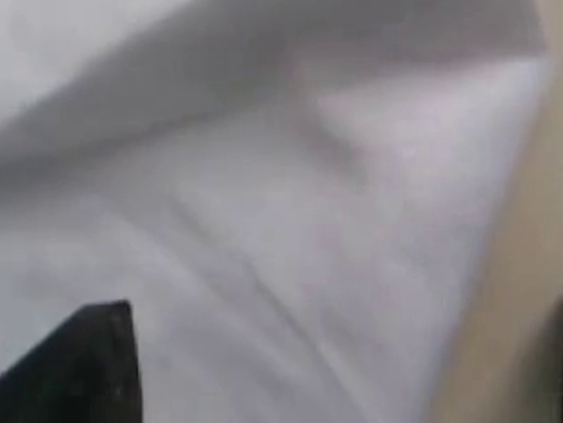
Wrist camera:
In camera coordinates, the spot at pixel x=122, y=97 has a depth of 13 cm.
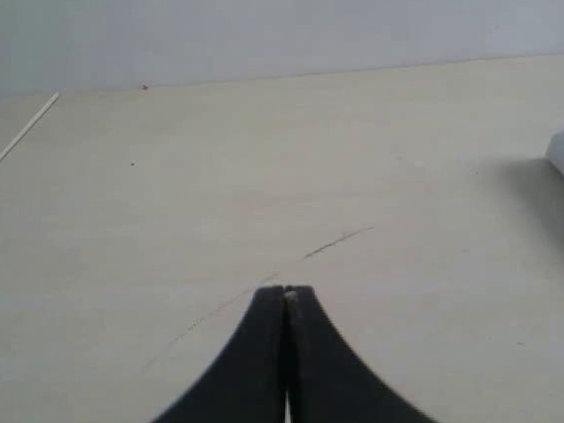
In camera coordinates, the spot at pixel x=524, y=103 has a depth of 55 cm.
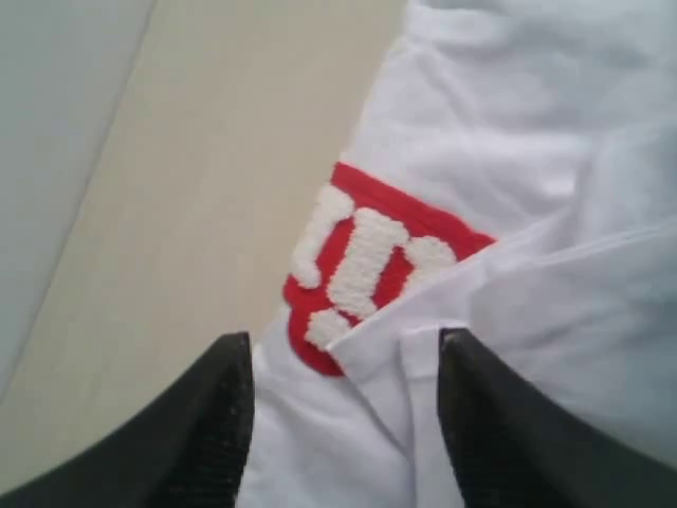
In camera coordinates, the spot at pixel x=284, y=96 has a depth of 30 cm.
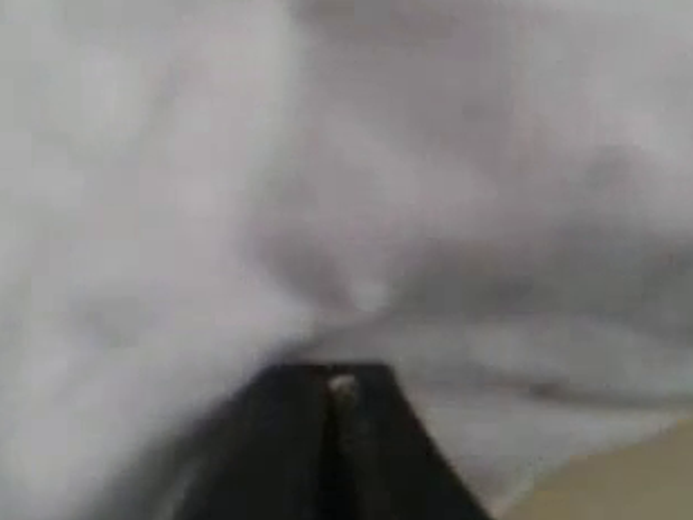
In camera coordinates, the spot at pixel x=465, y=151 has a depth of 12 cm.
